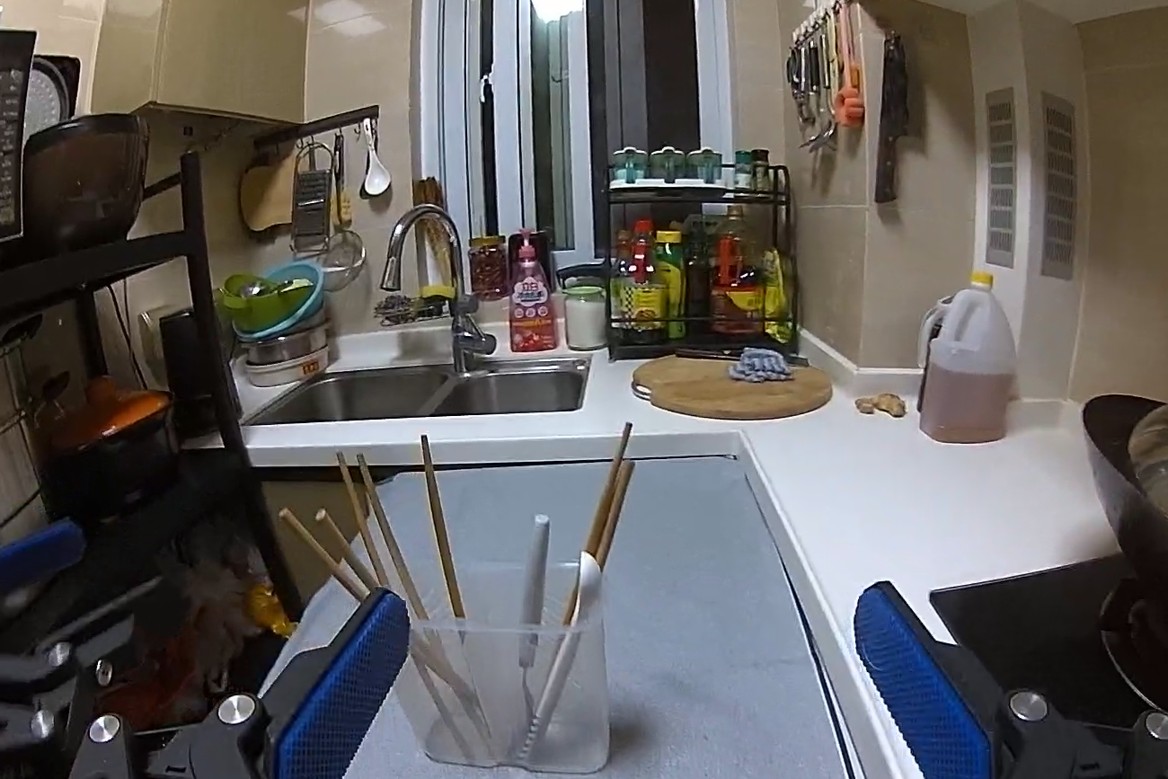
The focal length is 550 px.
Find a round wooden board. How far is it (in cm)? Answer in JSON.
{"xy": [682, 385], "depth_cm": 91.1}
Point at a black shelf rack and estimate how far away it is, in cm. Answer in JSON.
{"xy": [782, 240], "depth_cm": 114.1}
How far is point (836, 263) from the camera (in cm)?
90.6
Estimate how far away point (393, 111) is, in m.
1.074
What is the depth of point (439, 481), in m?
0.760
